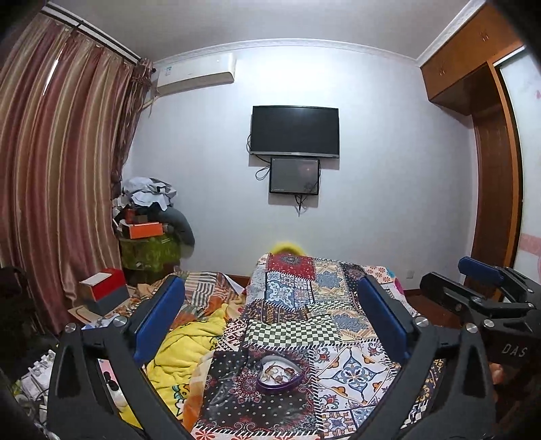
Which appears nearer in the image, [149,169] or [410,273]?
[410,273]

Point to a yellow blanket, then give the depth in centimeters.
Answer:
(189,345), 48.8 centimeters

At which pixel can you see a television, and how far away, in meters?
(294, 130), 1.585 meters

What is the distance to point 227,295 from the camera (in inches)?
44.47

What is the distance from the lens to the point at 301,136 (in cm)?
158.4

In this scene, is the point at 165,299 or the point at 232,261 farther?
the point at 232,261

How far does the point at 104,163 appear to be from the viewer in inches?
53.45

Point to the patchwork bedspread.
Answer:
(304, 301)

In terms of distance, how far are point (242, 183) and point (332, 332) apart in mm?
1456

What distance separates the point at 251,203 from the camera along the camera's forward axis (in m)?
1.765

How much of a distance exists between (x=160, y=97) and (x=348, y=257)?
251.0 centimetres

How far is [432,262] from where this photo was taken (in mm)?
1641

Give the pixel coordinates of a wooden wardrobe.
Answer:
(490, 169)

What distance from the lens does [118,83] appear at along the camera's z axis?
1352mm

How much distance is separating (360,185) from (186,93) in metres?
1.899

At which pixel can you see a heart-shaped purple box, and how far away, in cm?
(282, 374), 35.3 cm

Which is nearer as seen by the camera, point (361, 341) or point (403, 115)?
point (361, 341)

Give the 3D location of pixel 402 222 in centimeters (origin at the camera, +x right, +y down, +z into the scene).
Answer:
(120.7, 3.8, 163.4)

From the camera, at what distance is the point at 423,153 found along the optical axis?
1.530 m

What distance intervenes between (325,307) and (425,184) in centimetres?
166.6

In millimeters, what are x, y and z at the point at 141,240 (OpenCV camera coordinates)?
(-1016, 171, 1401)

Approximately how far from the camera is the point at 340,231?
5.612ft
